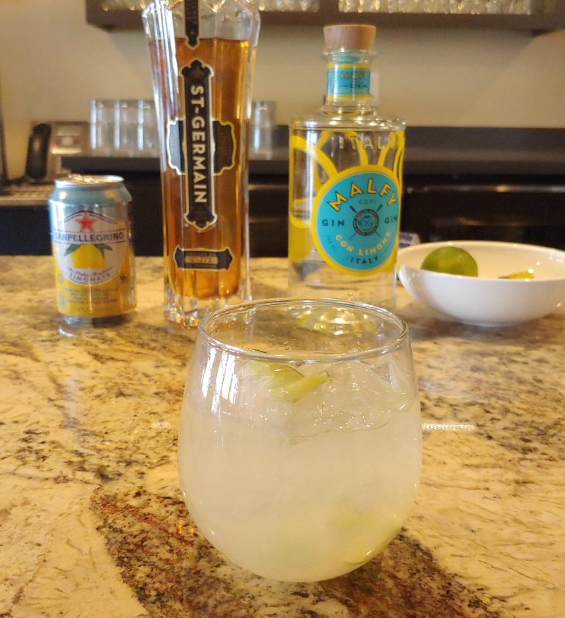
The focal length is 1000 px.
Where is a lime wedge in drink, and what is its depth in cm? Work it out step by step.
Position in the image: (287, 379)
Opposite edges: (246, 368), (322, 383)
Size in pixels = √((322 - 246)² + (383 - 368)²) = 77 px
Physical size ≈ 3.7 cm
Depth = focal length · physical size / size in pixels = 1000 · 3.7 / 77 = 48.1 cm
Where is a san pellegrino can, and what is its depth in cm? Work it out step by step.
Position in the image: (92, 249)
Opposite edges: (87, 176), (97, 322)
Size in pixels = √((97 - 87)² + (322 - 176)²) = 146 px
Physical size ≈ 11.1 cm
Depth = focal length · physical size / size in pixels = 1000 · 11.1 / 146 = 76.0 cm
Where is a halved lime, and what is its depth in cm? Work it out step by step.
Position in the image: (450, 262)
Opposite edges: (424, 258), (478, 267)
Size in pixels = √((478 - 424)² + (267 - 258)²) = 55 px
Physical size ≈ 4.3 cm
Depth = focal length · physical size / size in pixels = 1000 · 4.3 / 55 = 78.2 cm
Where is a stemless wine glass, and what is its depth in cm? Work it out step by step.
Position in the image: (299, 435)
Opposite edges: (293, 580), (308, 300)
Size in pixels = √((308 - 293)² + (580 - 300)²) = 280 px
Physical size ≈ 13.4 cm
Depth = focal length · physical size / size in pixels = 1000 · 13.4 / 280 = 47.9 cm
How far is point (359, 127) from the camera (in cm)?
78.2
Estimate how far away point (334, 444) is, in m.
0.472
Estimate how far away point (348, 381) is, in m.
0.479
